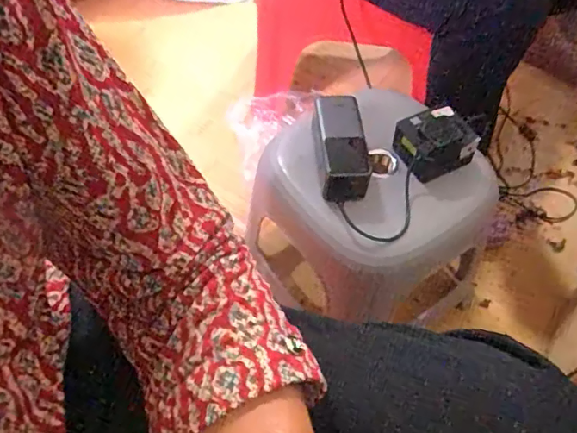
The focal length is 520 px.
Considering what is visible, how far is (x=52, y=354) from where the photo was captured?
1.059 ft

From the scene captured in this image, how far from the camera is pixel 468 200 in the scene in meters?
0.65

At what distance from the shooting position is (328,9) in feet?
3.18

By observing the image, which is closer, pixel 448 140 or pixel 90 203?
pixel 90 203

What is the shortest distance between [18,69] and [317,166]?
44.0 centimetres

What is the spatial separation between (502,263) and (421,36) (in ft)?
1.41

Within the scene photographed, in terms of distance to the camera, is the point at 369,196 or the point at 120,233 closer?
the point at 120,233

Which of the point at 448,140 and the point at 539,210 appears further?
the point at 539,210

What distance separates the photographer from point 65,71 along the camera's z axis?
0.23m

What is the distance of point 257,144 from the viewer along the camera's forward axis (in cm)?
105.2

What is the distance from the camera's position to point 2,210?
0.822 feet

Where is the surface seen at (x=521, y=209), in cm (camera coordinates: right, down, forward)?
(45.2, -1.4, 101.2)

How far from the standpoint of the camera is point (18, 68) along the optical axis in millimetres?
214

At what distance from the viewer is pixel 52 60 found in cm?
22.3

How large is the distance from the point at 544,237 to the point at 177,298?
881 millimetres

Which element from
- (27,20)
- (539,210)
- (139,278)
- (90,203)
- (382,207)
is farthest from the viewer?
(539,210)

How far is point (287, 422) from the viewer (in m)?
0.26

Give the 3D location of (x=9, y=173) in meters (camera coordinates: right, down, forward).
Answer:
(-0.125, -0.019, 0.234)

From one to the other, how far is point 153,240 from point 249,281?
61mm

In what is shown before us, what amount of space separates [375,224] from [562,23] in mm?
929

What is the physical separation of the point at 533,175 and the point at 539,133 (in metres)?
0.16

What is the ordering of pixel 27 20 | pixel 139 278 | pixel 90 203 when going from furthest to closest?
pixel 139 278
pixel 90 203
pixel 27 20

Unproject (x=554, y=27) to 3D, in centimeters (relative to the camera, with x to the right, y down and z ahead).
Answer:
(61.3, -43.6, 120.3)
